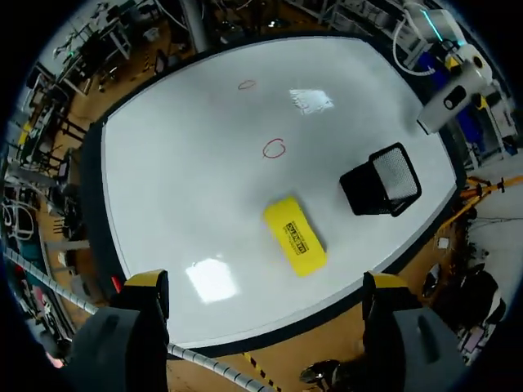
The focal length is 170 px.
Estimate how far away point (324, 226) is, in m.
0.26
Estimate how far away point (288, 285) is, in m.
0.24
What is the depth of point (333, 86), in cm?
29.3
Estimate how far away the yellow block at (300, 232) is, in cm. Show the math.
Actual size ≈ 4.8 cm
Endpoints: (280, 244), (311, 227)
Size in the image = √((311 - 280)² + (244 - 227)²) = 35 px
Depth = focal length × actual size / size in the image = 170 × 4.8 / 35 = 23.3 cm
